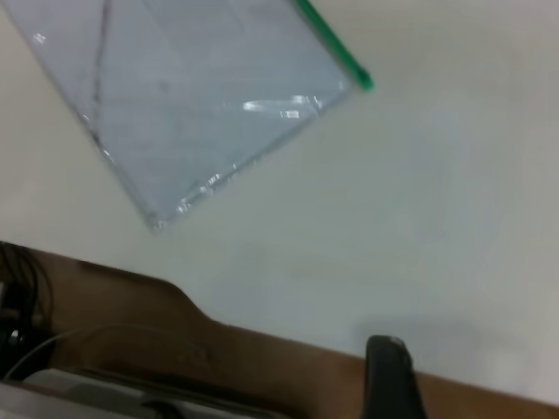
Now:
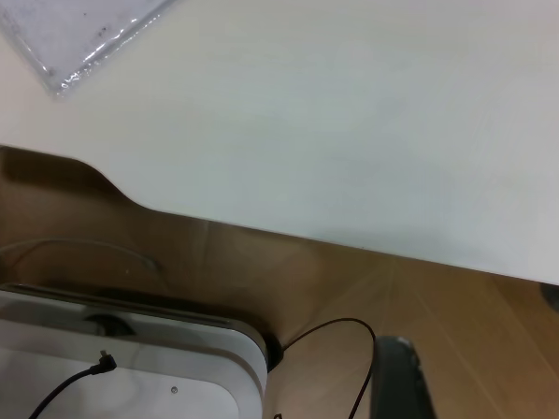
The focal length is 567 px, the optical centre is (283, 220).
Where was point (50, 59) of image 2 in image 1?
[153, 204]
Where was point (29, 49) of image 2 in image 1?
[138, 195]
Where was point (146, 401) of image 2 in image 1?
out of view
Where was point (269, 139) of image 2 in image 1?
[320, 272]
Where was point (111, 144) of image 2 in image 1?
[194, 271]
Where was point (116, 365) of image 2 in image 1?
out of view
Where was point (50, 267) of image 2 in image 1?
[112, 352]
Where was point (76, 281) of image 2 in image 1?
[133, 366]
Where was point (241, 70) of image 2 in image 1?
[300, 216]
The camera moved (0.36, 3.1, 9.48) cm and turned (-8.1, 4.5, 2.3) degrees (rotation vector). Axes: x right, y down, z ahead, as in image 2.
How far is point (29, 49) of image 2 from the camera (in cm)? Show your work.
Match in image 1: (138, 195)
Lens distortion: small
Corrected for the turn = (138, 195) rotated by (8.1, -4.5, -2.3) degrees = (84, 119)
Shift in y = 119 - 49 = 70 px
Pixels from centre = 119 - 220 = -101 px
Depth = (focal length * move down - pixels from centre * move ahead) / shift = (567 * 3.1 - (-101) * 9.48) / 70 = (1757.7 - (-957.48)) / 70 = 2715.18 / 70 = 38.8 cm
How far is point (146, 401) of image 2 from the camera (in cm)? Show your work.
Match in image 1: out of view, so can't triangulate
Depth: about 75.4 cm
